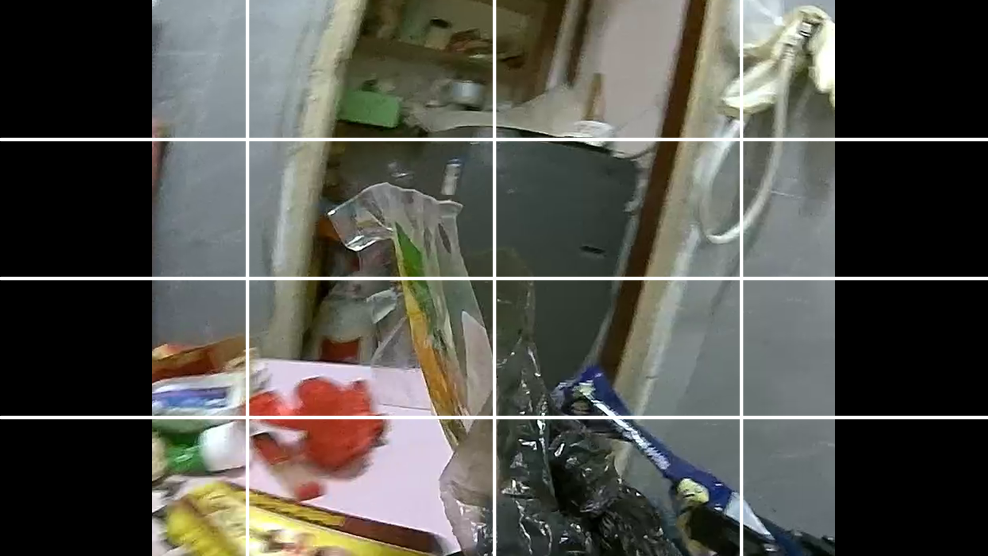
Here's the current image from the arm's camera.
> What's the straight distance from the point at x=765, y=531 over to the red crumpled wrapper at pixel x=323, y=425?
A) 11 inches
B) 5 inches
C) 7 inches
A
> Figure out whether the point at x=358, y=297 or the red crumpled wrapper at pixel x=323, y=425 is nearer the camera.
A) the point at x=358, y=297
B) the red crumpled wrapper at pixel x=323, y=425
B
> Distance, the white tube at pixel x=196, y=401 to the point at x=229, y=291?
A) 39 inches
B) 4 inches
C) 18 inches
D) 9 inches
C
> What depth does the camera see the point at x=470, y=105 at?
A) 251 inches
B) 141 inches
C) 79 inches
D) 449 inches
C
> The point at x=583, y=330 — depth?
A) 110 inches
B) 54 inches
B
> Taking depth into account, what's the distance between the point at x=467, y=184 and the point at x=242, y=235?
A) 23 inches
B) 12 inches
A
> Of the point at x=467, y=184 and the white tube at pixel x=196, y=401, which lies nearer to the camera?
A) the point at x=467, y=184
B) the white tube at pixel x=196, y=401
B
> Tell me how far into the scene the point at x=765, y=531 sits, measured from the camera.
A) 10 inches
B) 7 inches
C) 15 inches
B
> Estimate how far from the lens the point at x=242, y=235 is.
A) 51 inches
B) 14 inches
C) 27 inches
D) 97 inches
C
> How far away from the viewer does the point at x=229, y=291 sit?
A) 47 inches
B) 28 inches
B
